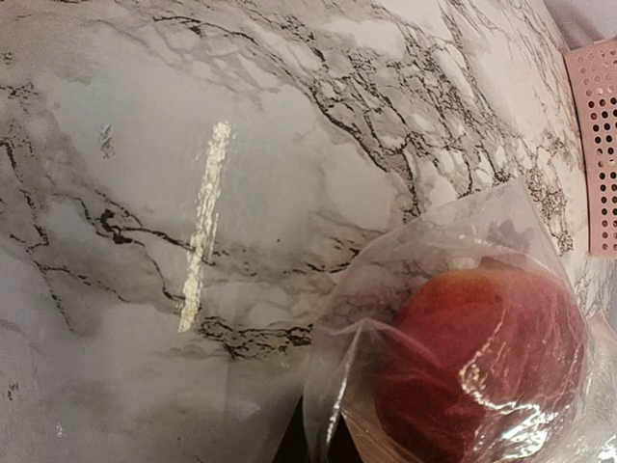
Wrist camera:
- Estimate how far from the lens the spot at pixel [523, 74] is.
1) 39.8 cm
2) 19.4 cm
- 2) 19.4 cm
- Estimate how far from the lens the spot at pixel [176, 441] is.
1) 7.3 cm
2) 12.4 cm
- 1) 7.3 cm
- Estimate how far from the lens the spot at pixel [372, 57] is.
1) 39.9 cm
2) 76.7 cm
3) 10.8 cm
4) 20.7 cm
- 3) 10.8 cm
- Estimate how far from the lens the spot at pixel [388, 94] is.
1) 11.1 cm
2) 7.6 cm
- 1) 11.1 cm
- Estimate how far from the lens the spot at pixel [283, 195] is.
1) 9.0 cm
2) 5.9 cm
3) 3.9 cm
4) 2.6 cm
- 1) 9.0 cm
